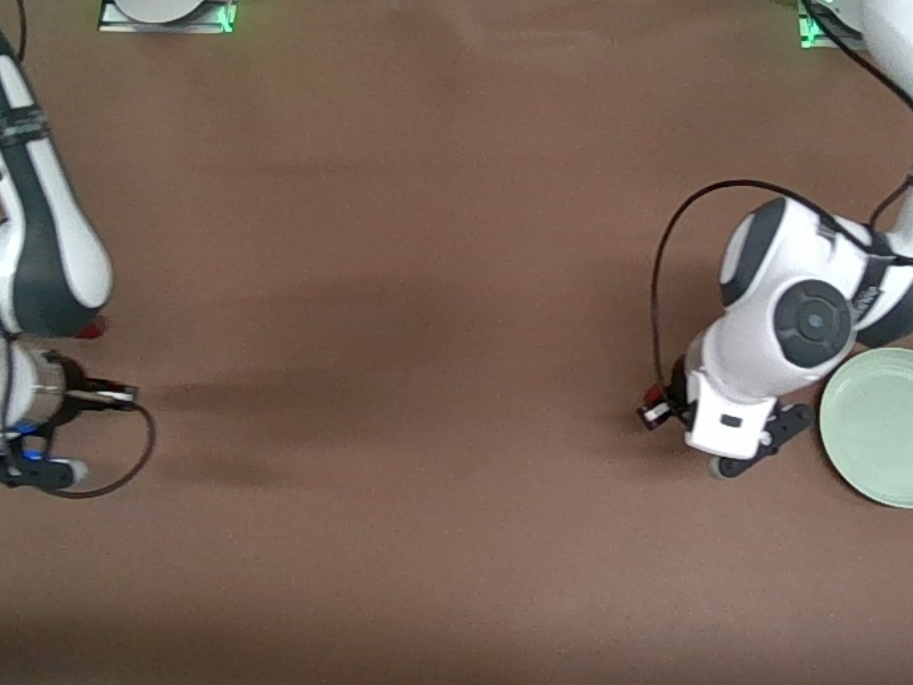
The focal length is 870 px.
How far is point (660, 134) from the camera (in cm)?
120.1
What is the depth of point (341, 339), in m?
1.106
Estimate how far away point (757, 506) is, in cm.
103.6
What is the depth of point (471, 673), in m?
0.977
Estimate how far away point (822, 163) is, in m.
1.183
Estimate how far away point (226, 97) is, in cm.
122.2
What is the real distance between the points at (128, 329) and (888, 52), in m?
0.925
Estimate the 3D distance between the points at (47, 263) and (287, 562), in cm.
47.5
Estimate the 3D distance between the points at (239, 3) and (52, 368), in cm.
68.8
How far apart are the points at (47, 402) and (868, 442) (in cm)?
90.7
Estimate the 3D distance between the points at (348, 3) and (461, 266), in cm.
45.1
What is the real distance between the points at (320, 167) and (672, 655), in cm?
76.6
